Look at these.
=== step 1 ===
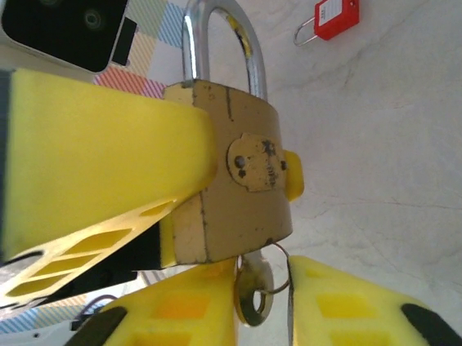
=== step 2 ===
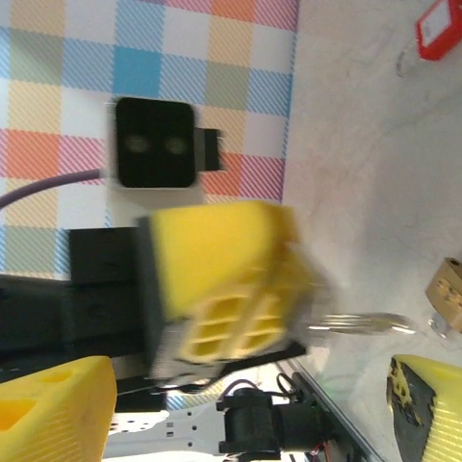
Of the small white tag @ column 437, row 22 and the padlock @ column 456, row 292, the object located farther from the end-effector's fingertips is the small white tag.
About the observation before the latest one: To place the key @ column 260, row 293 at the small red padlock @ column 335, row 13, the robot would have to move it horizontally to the right in the image.
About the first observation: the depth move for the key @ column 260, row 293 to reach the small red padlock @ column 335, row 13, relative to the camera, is farther
